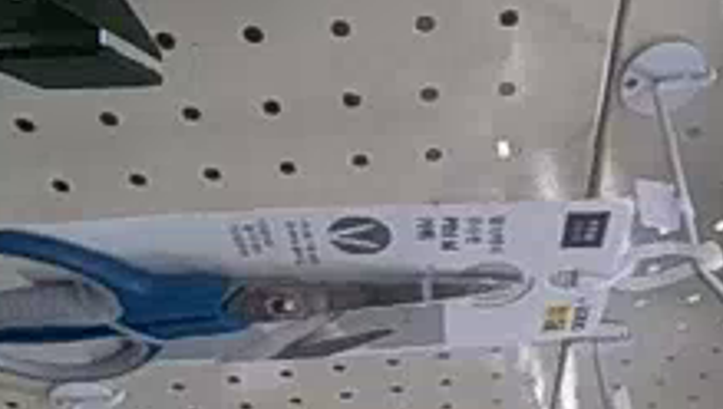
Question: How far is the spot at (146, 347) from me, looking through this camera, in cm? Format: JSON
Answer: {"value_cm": 23.1}

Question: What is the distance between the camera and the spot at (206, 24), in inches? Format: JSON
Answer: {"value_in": 10.0}

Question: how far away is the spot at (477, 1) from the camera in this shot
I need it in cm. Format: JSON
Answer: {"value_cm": 24.8}

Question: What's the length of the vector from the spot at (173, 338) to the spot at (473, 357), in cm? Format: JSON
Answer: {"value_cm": 21.3}

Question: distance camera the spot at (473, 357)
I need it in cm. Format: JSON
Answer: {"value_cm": 39.6}

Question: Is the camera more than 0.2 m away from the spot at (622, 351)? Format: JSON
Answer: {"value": true}

